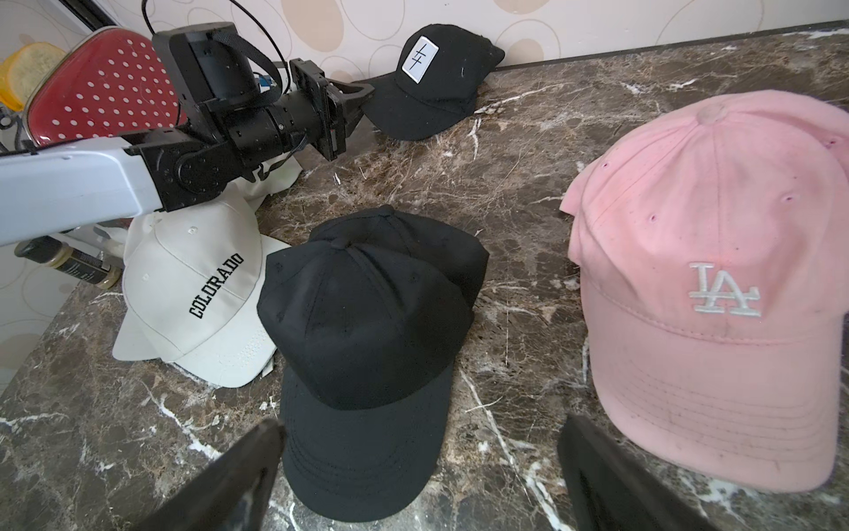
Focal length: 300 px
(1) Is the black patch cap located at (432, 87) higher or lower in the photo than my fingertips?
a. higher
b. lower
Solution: a
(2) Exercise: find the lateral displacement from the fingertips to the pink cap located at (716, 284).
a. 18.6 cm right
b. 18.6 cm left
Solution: a
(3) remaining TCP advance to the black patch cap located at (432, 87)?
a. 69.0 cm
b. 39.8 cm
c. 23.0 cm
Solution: b
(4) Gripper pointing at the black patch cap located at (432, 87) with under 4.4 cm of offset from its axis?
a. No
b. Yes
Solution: a
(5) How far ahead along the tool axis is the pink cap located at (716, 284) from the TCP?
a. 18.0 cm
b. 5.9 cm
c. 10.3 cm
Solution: c
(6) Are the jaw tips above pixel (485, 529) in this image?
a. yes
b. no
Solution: a
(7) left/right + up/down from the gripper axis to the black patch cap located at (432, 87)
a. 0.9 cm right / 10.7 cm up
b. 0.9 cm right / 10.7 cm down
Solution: a
